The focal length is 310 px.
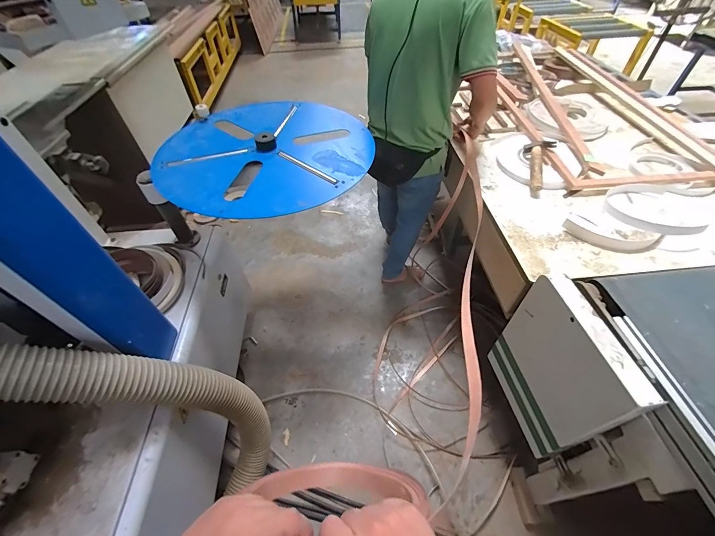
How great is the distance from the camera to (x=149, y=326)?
2.879 ft

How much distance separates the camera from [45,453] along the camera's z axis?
0.772 metres

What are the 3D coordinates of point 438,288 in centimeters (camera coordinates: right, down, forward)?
(48.3, 12.2, 188.4)

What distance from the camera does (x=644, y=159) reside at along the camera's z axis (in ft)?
4.092

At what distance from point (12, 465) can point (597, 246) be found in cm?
156.0

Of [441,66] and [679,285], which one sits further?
[441,66]

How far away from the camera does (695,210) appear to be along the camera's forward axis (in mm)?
1008

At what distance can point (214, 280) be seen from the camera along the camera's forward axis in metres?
1.198

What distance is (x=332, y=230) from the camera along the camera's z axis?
2.245m

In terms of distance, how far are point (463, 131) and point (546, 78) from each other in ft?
2.954

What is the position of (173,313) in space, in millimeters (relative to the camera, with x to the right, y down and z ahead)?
(-616, 154, 1042)

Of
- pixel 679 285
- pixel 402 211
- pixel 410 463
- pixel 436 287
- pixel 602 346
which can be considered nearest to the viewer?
pixel 602 346

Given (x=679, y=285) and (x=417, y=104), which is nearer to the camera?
(x=679, y=285)

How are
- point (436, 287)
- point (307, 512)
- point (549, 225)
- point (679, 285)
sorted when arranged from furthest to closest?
1. point (436, 287)
2. point (549, 225)
3. point (679, 285)
4. point (307, 512)

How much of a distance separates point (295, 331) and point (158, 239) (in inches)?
30.62

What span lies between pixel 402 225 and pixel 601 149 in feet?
2.869

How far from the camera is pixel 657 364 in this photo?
25.22 inches

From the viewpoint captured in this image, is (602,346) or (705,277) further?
(705,277)

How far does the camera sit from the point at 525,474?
1.198 m

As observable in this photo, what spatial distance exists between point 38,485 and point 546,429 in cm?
131.1

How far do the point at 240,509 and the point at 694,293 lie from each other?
3.479 feet

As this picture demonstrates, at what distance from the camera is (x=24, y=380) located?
23.19 inches

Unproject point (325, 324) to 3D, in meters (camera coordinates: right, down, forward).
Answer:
(-0.178, 0.310, 1.723)
